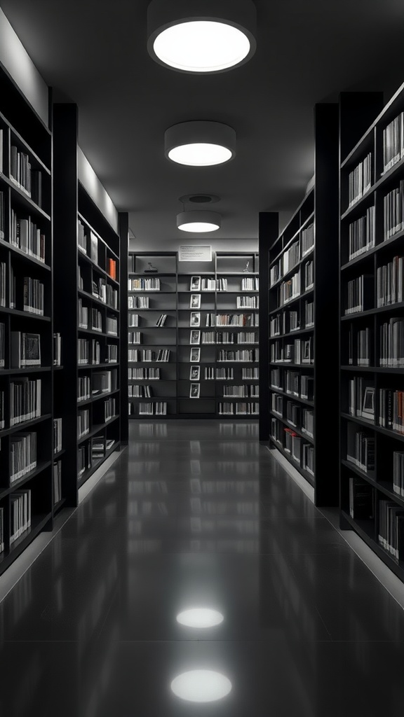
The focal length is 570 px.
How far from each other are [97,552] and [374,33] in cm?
389

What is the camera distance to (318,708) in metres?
2.00

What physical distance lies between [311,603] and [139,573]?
1.00 metres

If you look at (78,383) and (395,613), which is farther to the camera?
(78,383)

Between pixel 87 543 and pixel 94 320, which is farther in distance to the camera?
pixel 94 320

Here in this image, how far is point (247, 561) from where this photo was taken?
11.5 ft

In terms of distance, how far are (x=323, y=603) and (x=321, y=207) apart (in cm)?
328

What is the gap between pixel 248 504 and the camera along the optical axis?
493cm

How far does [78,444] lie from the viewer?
575 centimetres

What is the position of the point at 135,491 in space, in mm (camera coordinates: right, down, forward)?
(-628, 1266, 5414)

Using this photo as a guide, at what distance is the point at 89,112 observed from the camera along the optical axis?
201 inches

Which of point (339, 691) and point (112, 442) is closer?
point (339, 691)

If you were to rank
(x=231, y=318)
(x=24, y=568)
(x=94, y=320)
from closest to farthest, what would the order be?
(x=24, y=568)
(x=94, y=320)
(x=231, y=318)

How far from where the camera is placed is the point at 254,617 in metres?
2.73

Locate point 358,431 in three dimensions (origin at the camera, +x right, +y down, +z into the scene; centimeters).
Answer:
(113, 53, 412)

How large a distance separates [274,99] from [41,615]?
4287mm

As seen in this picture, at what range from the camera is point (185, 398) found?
1189 centimetres

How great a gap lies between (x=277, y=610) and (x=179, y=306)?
984 centimetres

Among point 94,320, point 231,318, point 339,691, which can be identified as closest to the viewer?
point 339,691

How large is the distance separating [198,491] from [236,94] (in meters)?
3.55

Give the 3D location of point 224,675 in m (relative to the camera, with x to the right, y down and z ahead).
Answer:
(0.09, 1.23, 2.21)

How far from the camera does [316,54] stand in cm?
411

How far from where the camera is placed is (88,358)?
5973mm
